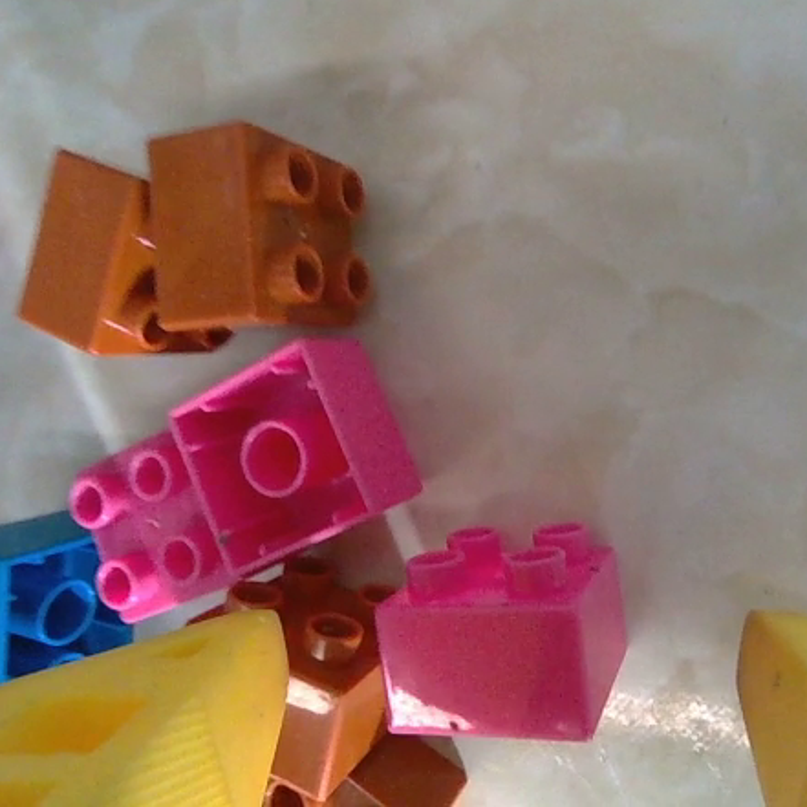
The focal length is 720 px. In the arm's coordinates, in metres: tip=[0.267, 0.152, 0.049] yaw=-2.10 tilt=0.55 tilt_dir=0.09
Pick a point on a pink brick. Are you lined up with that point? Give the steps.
Pink brick: at (500, 632)
Spot straight below the gripper: (529, 630)
Gap right in the image ~ -0.004 m
Gap up in the image ~ 0.000 m
Image right, in the arm's axes = (cos(yaw), sin(yaw)) = (cos(-2.10), sin(-2.10)) = (-0.505, -0.863)
Image up, in the arm's axes = (-sin(yaw), cos(yaw)) = (0.863, -0.505)
Move = gap right * image right + gap up * image up = -0.004 * (-0.505, -0.863) + 0.000 * (0.863, -0.505) = (0.002, 0.003) m
Target = tip + move = (0.267, 0.152) + (0.002, 0.003) = (0.269, 0.155) m
Distance to move = sqrt(0.002**2 + 0.003**2) = 0.004 m
Lined up (within 0.02 m)? 0.004 < 0.02, so yes
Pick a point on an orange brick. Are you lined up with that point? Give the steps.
Orange brick: at (341, 687)
Spot straight below the gripper: (529, 630)
Gap right in the image ~ -0.032 m
Gap up in the image ~ -0.013 m
Image right, in the arm's axes = (cos(yaw), sin(yaw)) = (cos(-2.10), sin(-2.10)) = (-0.505, -0.863)
Image up, in the arm's axes = (-sin(yaw), cos(yaw)) = (0.863, -0.505)
Move = gap right * image right + gap up * image up = -0.032 * (-0.505, -0.863) + (-0.013) * (0.863, -0.505) = (0.005, 0.034) m
Target = tip + move = (0.267, 0.152) + (0.005, 0.034) = (0.272, 0.186) m
Distance to move = sqrt(0.005**2 + 0.034**2) = 0.034 m
Lined up (within 0.02 m)? 0.034 >= 0.02, so no
